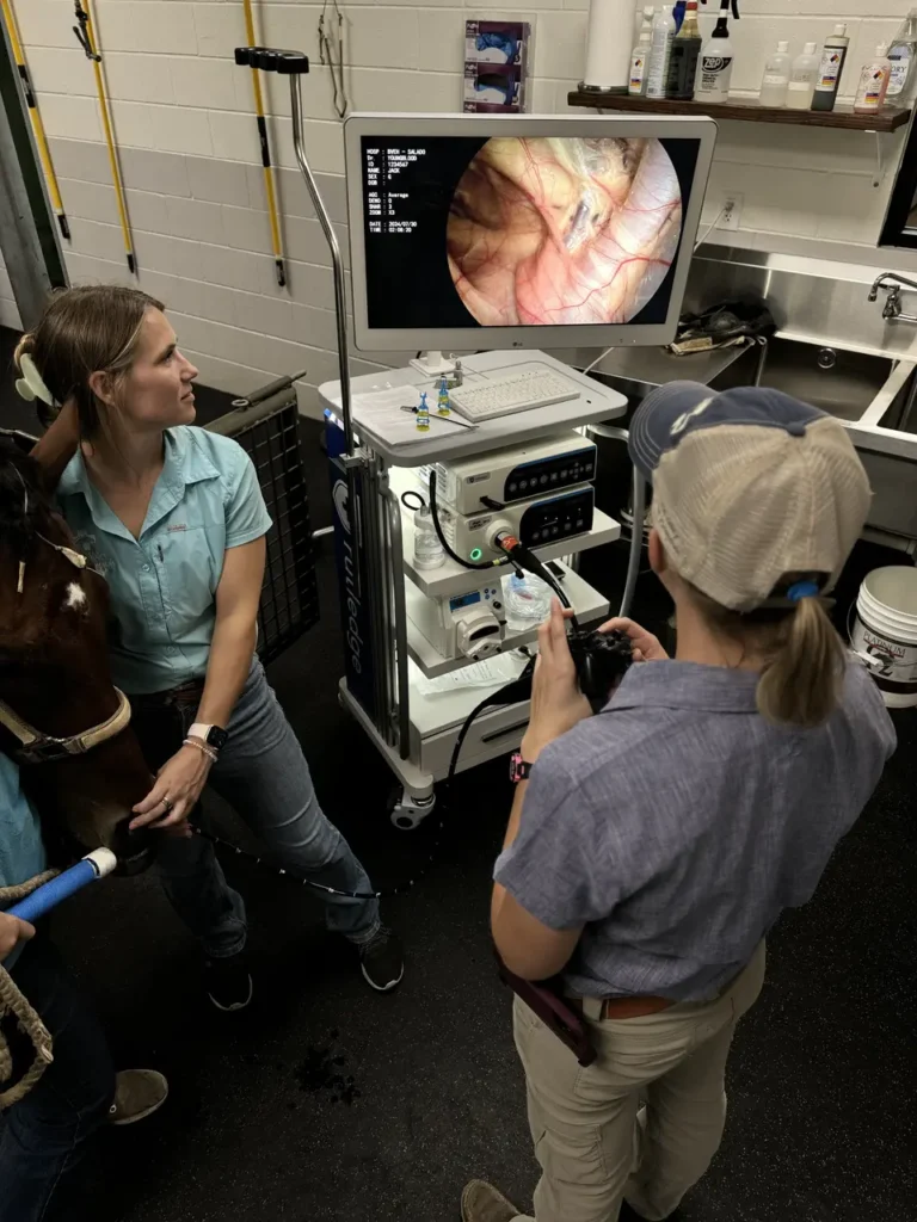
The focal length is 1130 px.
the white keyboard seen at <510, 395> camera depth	210.7 cm
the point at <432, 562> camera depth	213.5 cm
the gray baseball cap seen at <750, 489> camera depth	108.0 cm
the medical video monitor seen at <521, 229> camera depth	196.9 cm
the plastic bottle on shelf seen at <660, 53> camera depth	268.2 cm
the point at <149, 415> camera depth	164.8 cm
